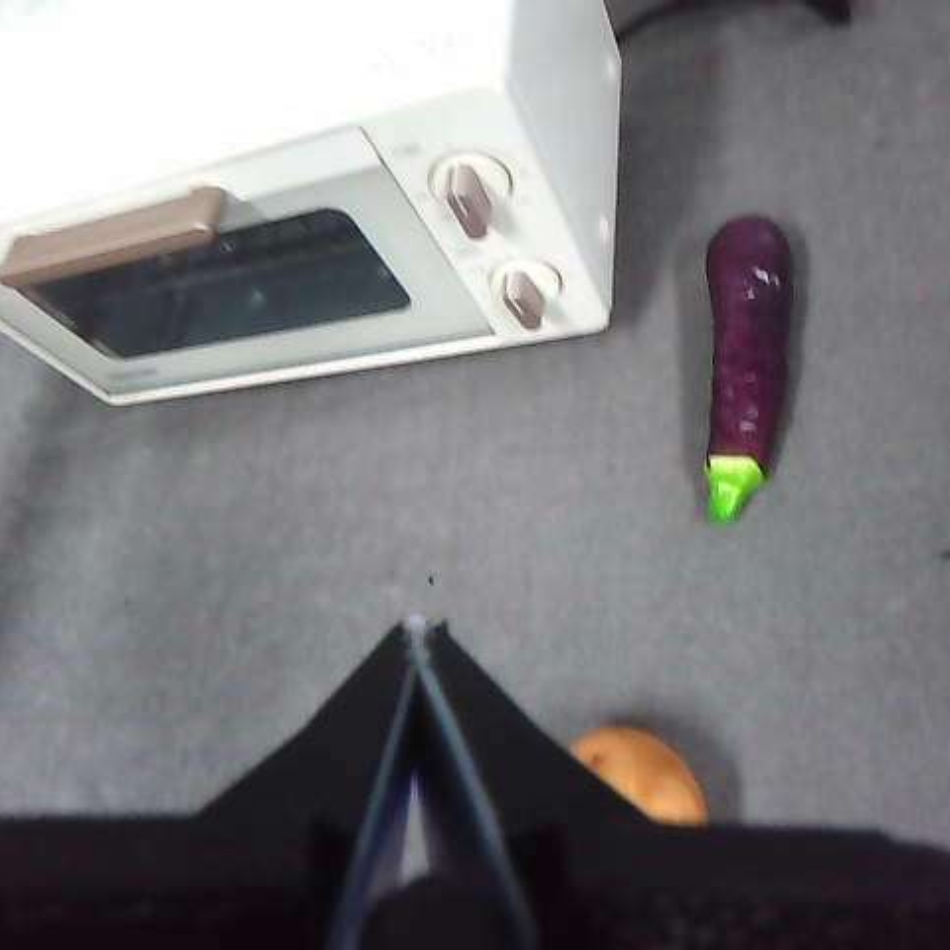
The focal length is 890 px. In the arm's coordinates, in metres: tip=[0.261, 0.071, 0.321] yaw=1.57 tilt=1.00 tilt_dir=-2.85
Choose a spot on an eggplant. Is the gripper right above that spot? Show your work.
Eggplant: pixel (751, 256)
Where the gripper would land: (712, 902)
Gap right in the picture ≈ 0.073 m
Gap up in the picture ≈ 0.288 m
Picture right, in the arm's axes = (cos(yaw), sin(yaw)) = (cos(1.57), sin(1.57)) = (0.001, 1.000)
Picture up, in the arm's axes = (-sin(yaw), cos(yaw)) = (-1.000, 0.001)
Move = gap right · picture right + gap up · picture up = 0.073 · (0.001, 1.000) + 0.288 · (-1.000, 0.001) = (-0.288, 0.073) m
Target = tip + move = (0.261, 0.071) + (-0.288, 0.073) = (-0.027, 0.144) m
Length of the move = √((-0.288)² + 0.073²) = 0.297 m
Lined up (within 0.02 m)? 0.297 ≥ 0.02, so no
